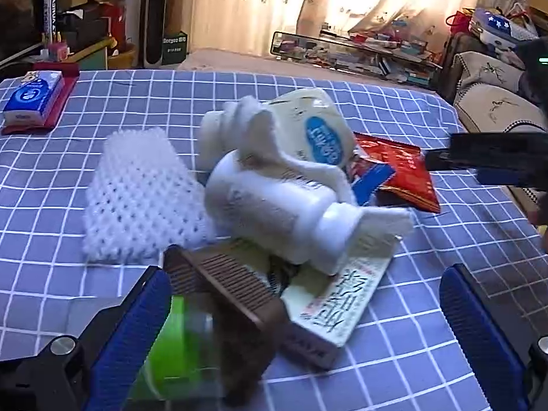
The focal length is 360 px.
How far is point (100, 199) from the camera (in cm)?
22.5
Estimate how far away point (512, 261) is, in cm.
28.3
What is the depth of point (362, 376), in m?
0.179
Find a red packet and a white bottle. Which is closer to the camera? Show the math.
Red packet: at (412, 184), depth ≈ 32.1 cm
White bottle: at (270, 205), depth ≈ 18.1 cm
Depths: 18.1 < 32.1
Closer: white bottle
